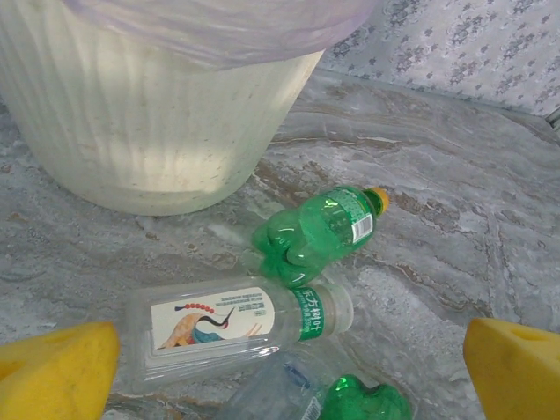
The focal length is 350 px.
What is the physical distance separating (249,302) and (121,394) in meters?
0.105

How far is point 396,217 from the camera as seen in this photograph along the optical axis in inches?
15.66

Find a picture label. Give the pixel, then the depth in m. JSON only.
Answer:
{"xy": [232, 324], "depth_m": 0.216}

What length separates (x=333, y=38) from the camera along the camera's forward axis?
171 millimetres

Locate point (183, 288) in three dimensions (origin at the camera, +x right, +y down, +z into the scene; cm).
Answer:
(-6.3, 5.1, 22.6)

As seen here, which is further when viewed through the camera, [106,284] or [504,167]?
[504,167]

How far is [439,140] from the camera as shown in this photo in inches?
20.03

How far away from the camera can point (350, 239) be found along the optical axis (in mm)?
294

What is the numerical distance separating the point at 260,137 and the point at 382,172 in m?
0.220

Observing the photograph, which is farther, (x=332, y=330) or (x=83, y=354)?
(x=332, y=330)

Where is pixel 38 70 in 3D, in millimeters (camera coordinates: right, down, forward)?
(-120, -69, 171)

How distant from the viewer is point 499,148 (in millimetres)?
558

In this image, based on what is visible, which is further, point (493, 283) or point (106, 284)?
point (493, 283)

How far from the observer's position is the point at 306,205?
11.66 inches

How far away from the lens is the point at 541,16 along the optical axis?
19.96 inches

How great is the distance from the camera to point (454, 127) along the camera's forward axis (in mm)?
543

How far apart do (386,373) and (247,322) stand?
15.5 cm
